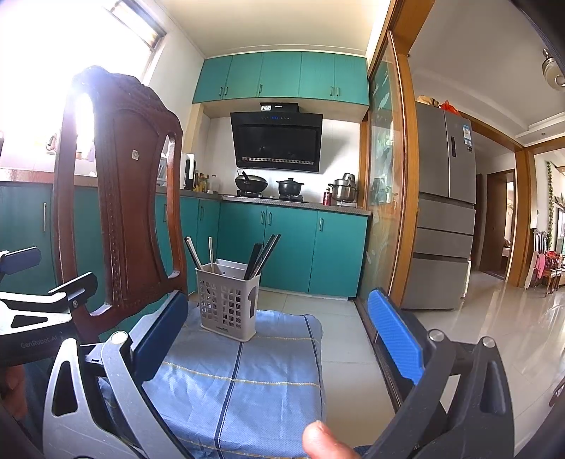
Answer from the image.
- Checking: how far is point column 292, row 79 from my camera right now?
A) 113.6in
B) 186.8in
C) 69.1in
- C) 69.1in
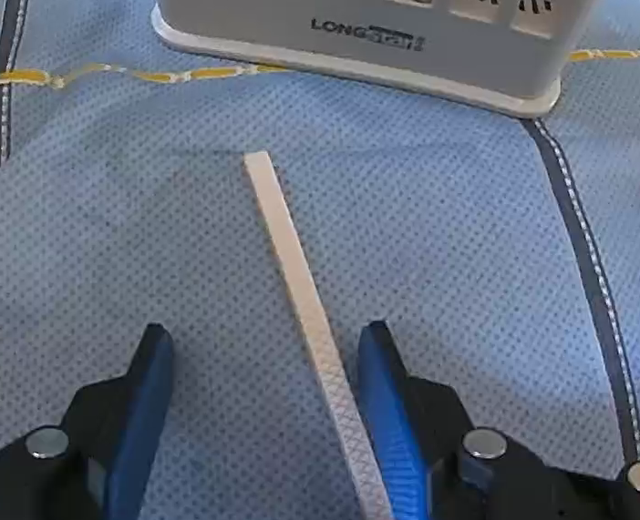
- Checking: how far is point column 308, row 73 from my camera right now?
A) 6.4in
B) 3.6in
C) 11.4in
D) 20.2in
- A) 6.4in
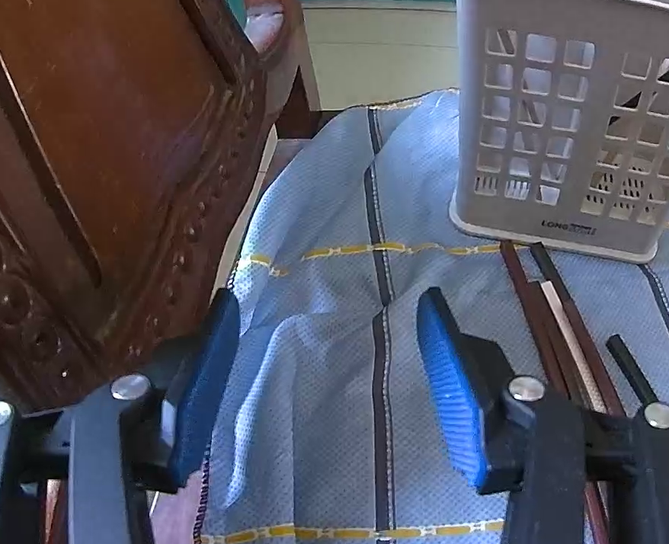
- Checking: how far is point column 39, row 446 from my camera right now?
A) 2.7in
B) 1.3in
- A) 2.7in
